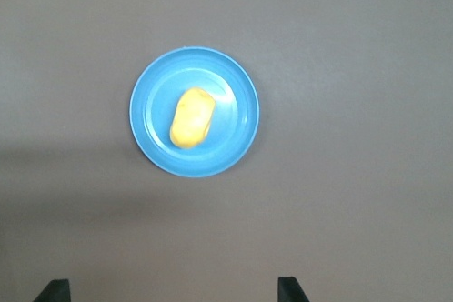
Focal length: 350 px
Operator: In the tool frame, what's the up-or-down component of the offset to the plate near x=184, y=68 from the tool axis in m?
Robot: up 0.150
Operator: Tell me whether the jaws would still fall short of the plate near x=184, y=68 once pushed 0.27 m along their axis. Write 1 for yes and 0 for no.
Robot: 1
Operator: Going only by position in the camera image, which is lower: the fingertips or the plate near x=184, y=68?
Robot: the fingertips
